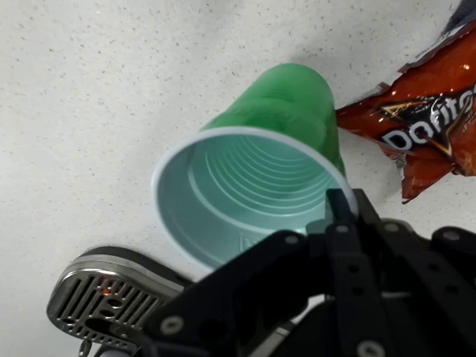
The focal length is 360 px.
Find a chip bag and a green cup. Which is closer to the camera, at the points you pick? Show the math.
Chip bag: at (430, 119), depth ≈ 25.1 cm
Green cup: at (243, 180), depth ≈ 22.0 cm
Compare the depths: 22.0 < 25.1
Closer: green cup
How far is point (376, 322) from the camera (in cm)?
7.6
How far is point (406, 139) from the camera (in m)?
0.260
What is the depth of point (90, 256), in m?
0.436
